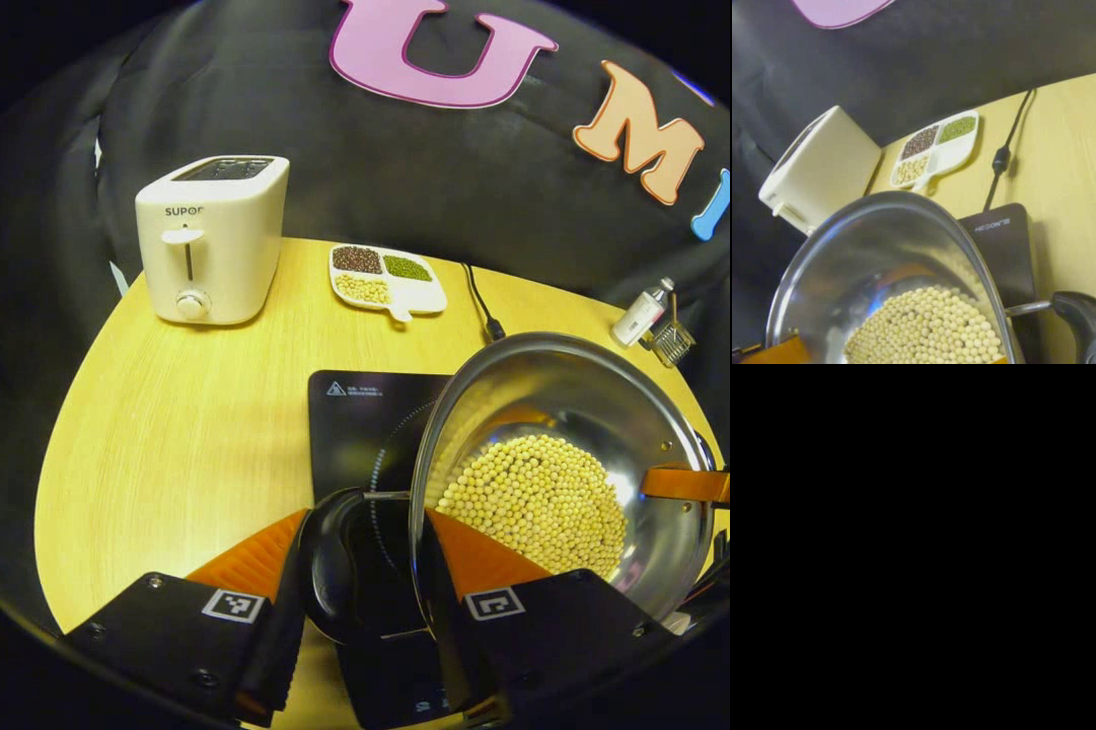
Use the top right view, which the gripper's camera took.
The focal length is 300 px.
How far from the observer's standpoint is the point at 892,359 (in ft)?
0.664

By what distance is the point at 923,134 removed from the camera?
53.0 cm

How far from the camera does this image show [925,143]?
49.9 centimetres

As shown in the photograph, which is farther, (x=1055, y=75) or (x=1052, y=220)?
(x=1055, y=75)

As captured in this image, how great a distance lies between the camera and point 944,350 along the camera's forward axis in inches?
6.96

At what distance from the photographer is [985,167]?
0.382m

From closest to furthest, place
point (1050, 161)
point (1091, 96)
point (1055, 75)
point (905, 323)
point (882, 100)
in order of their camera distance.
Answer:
1. point (905, 323)
2. point (1050, 161)
3. point (1091, 96)
4. point (1055, 75)
5. point (882, 100)

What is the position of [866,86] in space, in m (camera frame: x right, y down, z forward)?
(-0.111, -0.198, 0.532)

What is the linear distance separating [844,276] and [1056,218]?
0.708 ft

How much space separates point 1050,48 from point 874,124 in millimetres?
359

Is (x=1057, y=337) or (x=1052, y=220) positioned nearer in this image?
(x=1057, y=337)

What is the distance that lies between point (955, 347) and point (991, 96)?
1.510 feet

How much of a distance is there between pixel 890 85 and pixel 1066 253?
0.441 meters

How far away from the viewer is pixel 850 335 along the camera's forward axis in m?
0.251

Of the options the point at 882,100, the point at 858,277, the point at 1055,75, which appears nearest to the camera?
the point at 858,277

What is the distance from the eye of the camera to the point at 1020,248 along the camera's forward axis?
205 millimetres

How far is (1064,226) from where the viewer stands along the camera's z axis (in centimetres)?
24.8

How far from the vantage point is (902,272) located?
23.6 cm

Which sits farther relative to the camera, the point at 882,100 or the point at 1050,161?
the point at 882,100

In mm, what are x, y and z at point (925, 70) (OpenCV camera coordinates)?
(-2, -213, 484)

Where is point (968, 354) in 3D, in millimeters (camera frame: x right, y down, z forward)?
(23, 125, 162)

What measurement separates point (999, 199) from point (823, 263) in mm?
209

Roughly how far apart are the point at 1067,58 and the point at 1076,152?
22.7 centimetres
